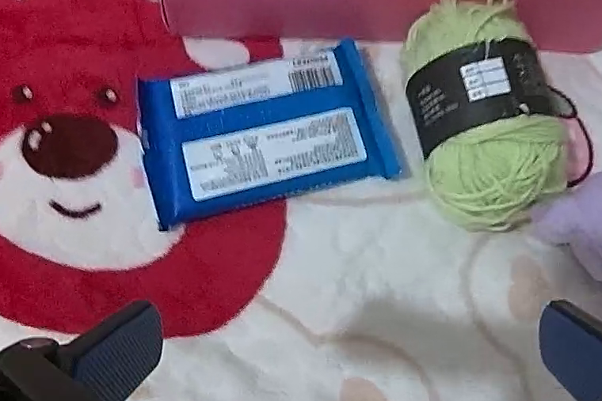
Seen from the camera, is the motion left or right when the hand shifts sideways from where the green yarn is to where the blue wipes pack is?
=> left
In pixel coordinates, is x of the blue wipes pack minus x of the green yarn positive or negative?
=> negative
